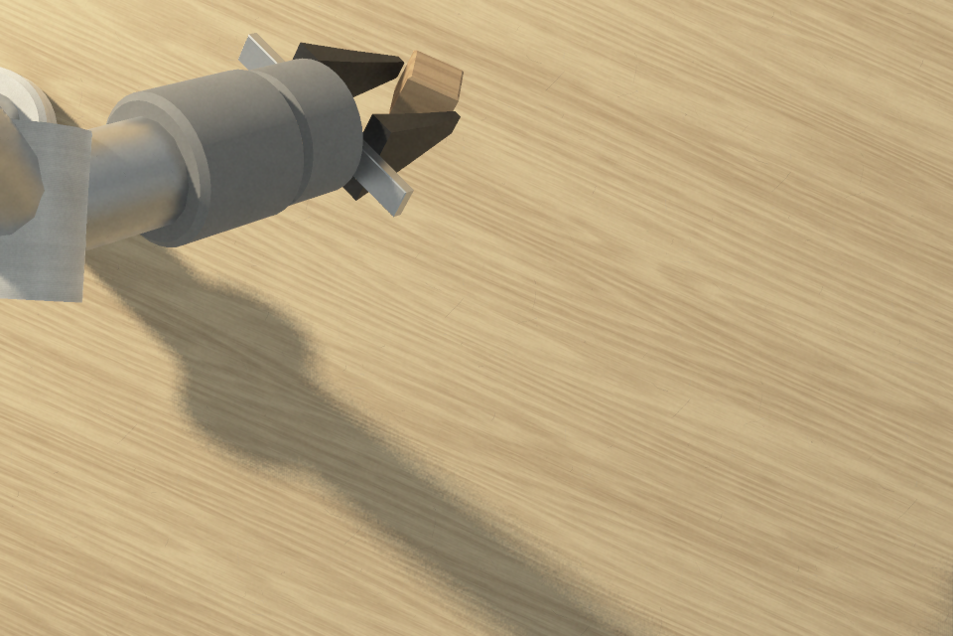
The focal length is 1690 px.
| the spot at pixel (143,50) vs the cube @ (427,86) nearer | The cube @ (427,86). |
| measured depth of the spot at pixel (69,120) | 113.2 cm. |
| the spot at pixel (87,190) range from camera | 62.8 cm. |
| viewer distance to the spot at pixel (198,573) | 113.3 cm. |
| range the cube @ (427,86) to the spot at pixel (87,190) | 21.3 cm. |
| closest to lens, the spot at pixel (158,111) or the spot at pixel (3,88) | The spot at pixel (158,111). |
